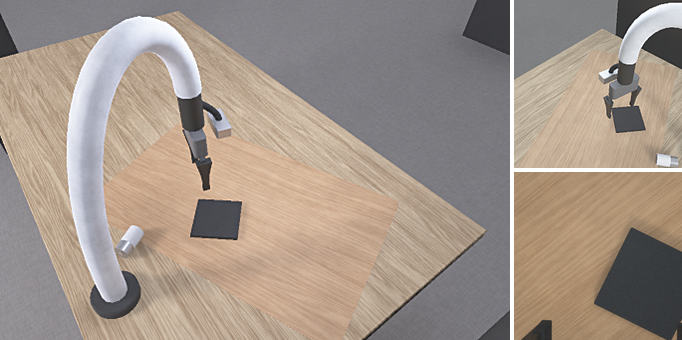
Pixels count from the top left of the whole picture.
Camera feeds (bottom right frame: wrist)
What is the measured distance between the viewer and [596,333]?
0.207 m

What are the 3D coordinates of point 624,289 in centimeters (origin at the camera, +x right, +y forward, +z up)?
(3.2, 19.7, -4.0)

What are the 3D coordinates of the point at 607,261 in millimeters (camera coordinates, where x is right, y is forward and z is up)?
(12, 205, -7)

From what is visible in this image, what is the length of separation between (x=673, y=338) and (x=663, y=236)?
0.129 meters

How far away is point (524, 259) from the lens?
8.16 inches

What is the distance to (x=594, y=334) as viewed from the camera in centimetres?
20.7

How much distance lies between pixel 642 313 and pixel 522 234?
0.177 metres

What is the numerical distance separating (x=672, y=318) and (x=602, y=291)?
90 millimetres

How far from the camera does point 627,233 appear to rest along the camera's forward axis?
0.670 feet

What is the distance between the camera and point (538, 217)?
0.676 ft

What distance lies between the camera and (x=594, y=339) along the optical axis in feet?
0.680

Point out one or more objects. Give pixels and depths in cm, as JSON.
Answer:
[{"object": "tile", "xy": [651, 284], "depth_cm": 19.6}]

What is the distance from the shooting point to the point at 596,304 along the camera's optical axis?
0.648 ft

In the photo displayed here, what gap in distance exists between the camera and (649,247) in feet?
0.641

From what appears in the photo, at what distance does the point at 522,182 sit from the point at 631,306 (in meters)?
0.204
